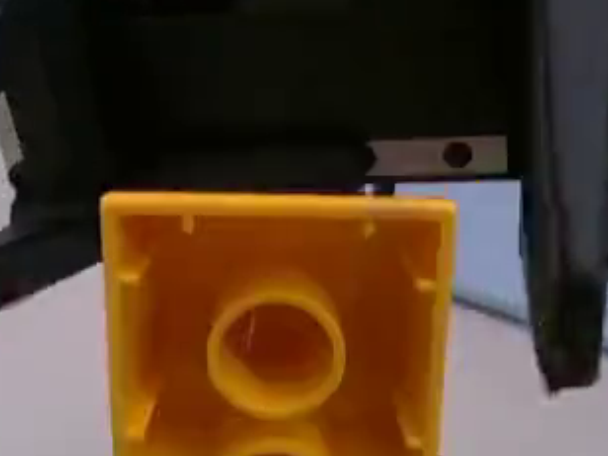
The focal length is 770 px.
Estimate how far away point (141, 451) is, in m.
0.08
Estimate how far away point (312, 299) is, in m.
0.07
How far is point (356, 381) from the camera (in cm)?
7.8
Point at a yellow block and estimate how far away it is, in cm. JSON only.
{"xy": [279, 322], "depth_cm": 7.8}
